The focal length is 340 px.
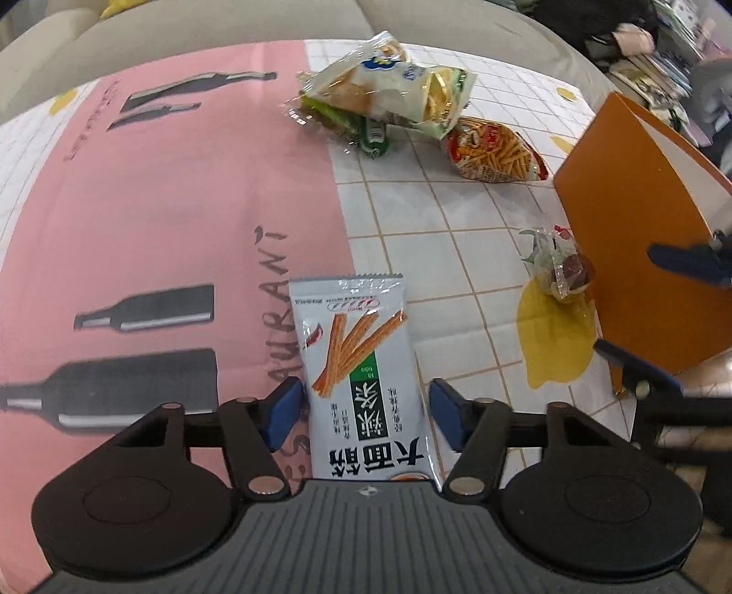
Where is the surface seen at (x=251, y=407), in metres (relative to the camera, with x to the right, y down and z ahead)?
(-0.037, 0.032, 0.100)

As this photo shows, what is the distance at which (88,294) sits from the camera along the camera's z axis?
16.0 cm

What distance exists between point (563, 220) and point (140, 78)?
48.2 centimetres

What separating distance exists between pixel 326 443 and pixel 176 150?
240mm

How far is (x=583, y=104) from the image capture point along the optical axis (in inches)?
16.27

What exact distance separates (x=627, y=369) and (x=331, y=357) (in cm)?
13.6

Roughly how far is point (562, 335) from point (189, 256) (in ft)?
0.794

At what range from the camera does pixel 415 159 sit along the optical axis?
24.9 centimetres

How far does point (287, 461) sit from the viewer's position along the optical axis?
0.142 m

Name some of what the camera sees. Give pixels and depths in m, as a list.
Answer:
- white snack-stick packet (359, 365): 0.155 m
- orange box (641, 255): 0.171 m

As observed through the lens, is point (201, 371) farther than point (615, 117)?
No

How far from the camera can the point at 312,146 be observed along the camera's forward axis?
23.9 centimetres

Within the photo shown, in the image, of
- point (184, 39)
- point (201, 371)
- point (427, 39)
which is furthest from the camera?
point (427, 39)

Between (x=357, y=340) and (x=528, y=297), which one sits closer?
(x=357, y=340)

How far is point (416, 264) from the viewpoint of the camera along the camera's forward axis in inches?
8.08

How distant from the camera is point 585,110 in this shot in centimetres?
39.9

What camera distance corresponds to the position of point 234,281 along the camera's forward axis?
18.1 cm

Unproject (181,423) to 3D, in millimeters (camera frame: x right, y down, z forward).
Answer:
(-50, 32, 78)
